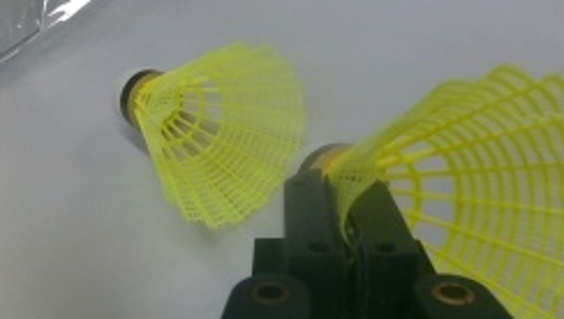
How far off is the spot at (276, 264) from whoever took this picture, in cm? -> approximately 8.4 centimeters
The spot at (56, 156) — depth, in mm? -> approximately 226 millimeters
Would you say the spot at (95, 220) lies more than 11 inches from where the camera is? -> no
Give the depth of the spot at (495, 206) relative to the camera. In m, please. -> approximately 0.140 meters
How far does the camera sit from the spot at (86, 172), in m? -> approximately 0.217 meters
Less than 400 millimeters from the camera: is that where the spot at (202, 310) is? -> yes
